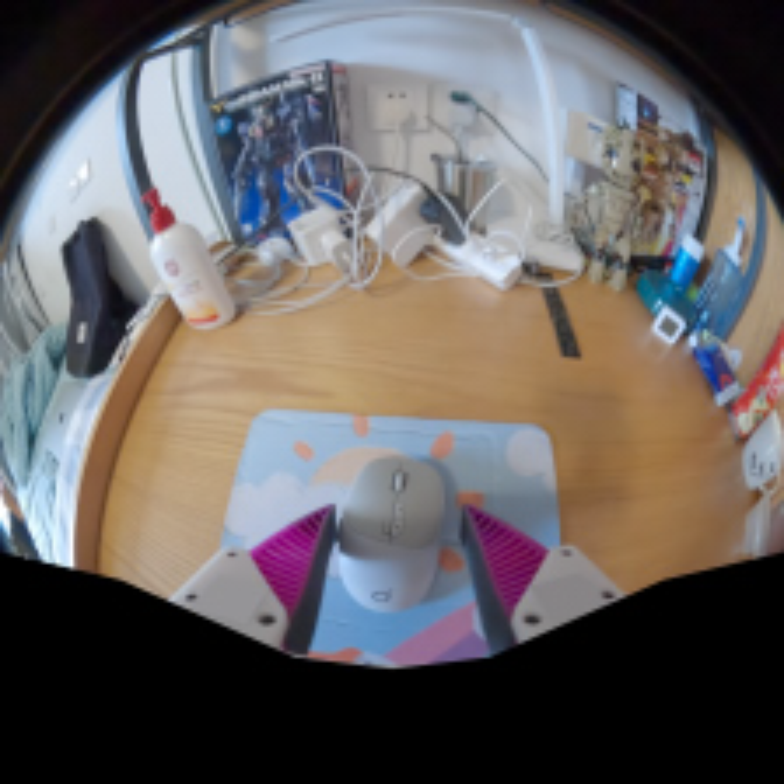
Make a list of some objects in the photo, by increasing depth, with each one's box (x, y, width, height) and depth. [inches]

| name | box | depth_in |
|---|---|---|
| blue mouse pad | [220, 410, 340, 255] | 9.3 |
| white lotion bottle | [144, 189, 94, 140] | 9.5 |
| black ruler | [539, 273, 42, 84] | 11.6 |
| white power strip | [434, 234, 88, 56] | 12.2 |
| metal cup | [430, 154, 67, 80] | 12.3 |
| white power adapter | [364, 182, 70, 84] | 12.8 |
| white power adapter | [287, 206, 67, 67] | 14.1 |

